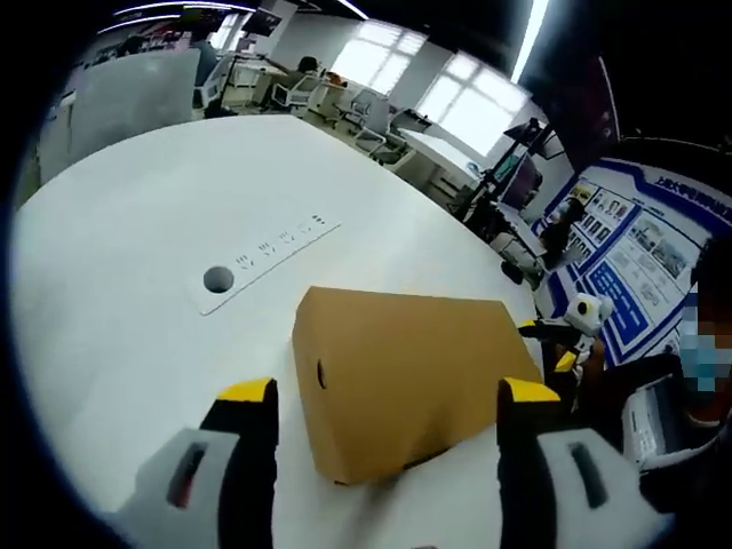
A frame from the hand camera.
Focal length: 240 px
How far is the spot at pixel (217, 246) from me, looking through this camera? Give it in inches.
10.3in or so.
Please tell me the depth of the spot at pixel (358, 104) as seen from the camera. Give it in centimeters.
387.9cm, roughly.
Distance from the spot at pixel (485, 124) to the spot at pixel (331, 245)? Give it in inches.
I get 209.7in.
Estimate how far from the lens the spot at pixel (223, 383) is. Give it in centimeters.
It's about 17.4cm away.
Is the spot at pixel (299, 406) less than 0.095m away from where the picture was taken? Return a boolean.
False
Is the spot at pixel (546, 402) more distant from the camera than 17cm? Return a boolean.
False
